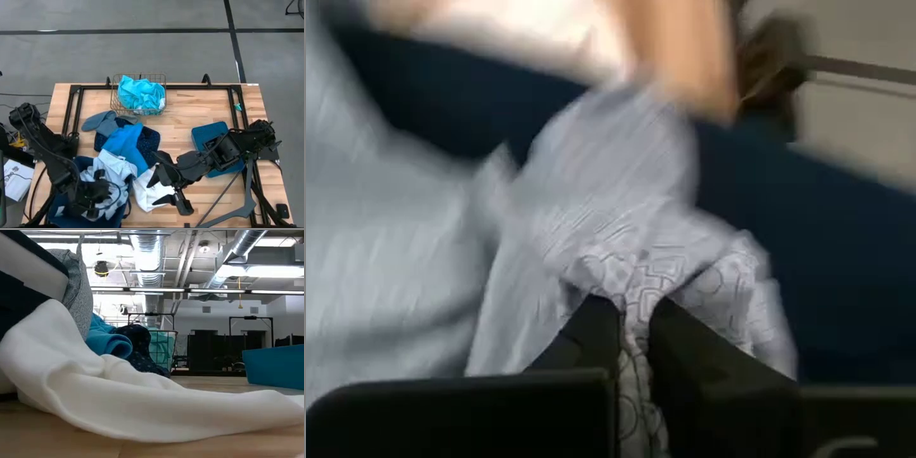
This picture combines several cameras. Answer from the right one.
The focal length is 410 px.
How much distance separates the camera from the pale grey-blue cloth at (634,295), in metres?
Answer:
It's about 0.09 m away.
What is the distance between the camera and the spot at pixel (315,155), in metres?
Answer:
I'd say 0.18 m.
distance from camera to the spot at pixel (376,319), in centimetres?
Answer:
I'd say 16 cm.
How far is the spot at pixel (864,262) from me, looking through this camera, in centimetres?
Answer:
17 cm.
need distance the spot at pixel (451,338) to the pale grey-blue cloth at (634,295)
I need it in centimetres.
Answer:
I'd say 10 cm.
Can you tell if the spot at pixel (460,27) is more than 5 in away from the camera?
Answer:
Yes
